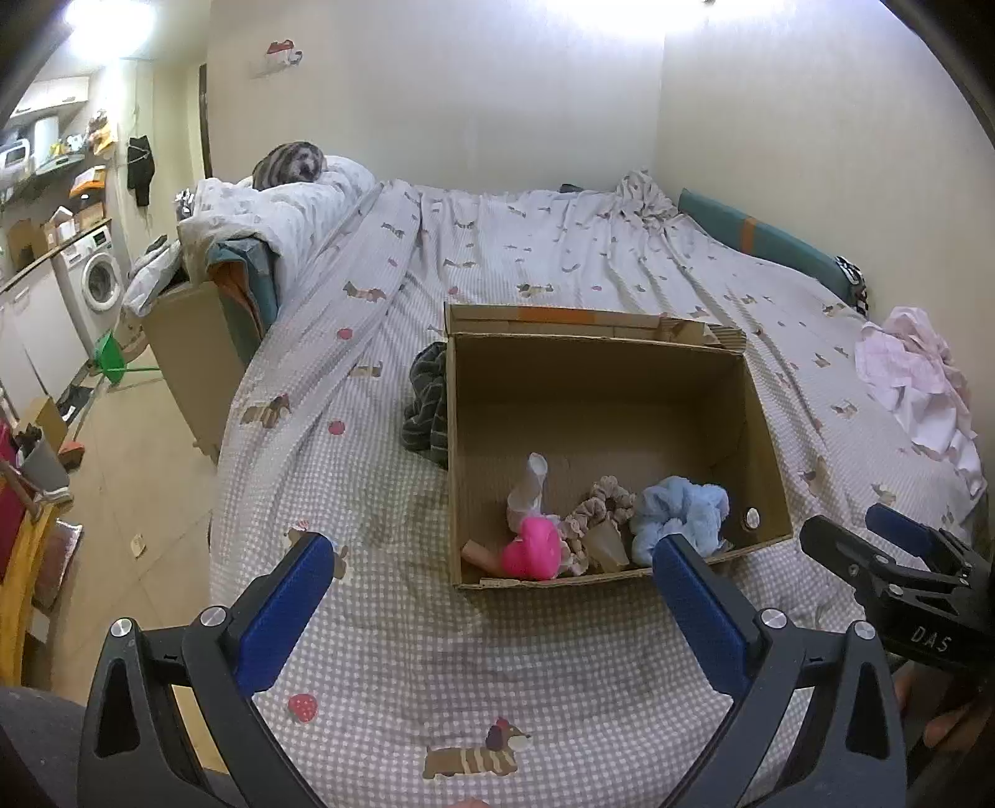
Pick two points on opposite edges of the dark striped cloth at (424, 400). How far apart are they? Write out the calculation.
Real span: about 12.1 cm
Opposite edges: (424, 348), (424, 457)
Span in the image = 457 - 348 = 109 px
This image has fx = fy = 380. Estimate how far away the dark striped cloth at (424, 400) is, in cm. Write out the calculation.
Distance from the camera = focal length * real span / span in the image = 380 * 12.1 / 109 = 42.2 cm
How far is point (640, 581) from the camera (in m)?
0.283
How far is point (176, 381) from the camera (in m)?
0.688
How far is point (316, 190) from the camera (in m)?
0.710
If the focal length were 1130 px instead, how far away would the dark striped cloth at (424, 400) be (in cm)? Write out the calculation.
Distance from the camera = focal length * real span / span in the image = 1130 * 12.1 / 109 = 125.4 cm
